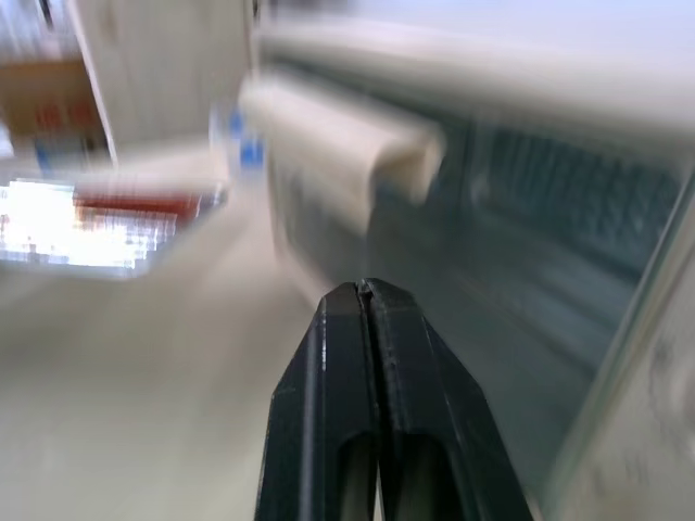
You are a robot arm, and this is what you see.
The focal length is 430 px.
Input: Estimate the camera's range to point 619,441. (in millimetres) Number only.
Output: 133
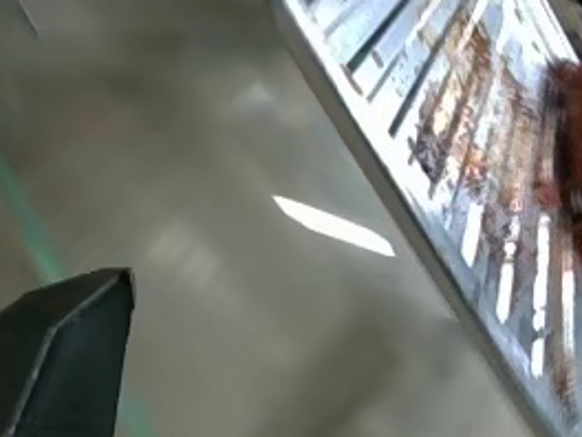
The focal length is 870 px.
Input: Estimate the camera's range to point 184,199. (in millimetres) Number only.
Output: 230
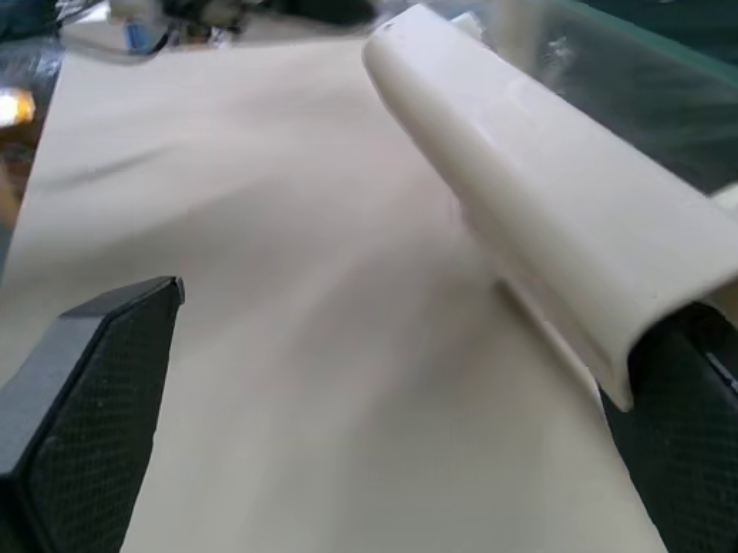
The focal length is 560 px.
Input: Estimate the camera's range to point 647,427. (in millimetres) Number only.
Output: 78
